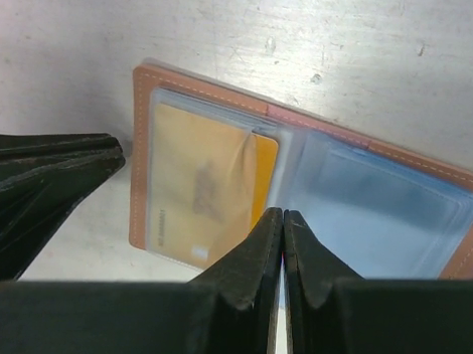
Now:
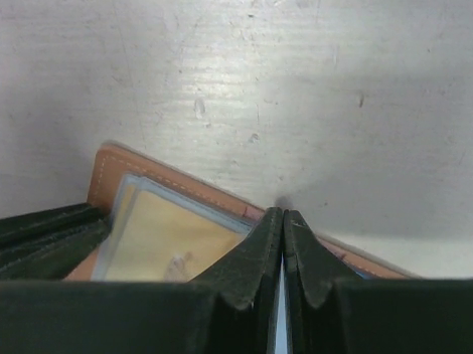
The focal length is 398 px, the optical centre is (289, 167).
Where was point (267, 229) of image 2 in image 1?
on the gripper
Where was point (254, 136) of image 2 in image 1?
[316, 76]
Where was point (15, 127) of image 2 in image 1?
[108, 50]
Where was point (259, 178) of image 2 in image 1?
[315, 118]
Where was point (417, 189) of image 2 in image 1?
[464, 144]
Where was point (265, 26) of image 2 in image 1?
out of view
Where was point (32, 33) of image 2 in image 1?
out of view
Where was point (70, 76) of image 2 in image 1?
[162, 6]
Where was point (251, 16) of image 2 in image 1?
out of view
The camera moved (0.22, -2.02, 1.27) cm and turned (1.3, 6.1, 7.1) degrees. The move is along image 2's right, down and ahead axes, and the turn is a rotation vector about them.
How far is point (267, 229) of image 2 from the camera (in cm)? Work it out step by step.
In image 1: it moves with the camera, so can't triangulate
Depth: about 11.7 cm
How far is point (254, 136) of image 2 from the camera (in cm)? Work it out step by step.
In image 1: (316, 76)
Lens distortion: small
Corrected for the turn = (316, 76) rotated by (-1.3, -6.1, -7.1) degrees = (263, 85)
Disparity in y = 85 - 136 = -51 px
Pixels from centre = 85 - 167 = -82 px
Depth = (focal length * move down - pixels from centre * move ahead) / disparity = (398 * (-2.02) - (-82) * 1.27) / (-51) = (-803.96 - (-104.14)) / (-51) = -699.82 / (-51) = 13.7 cm
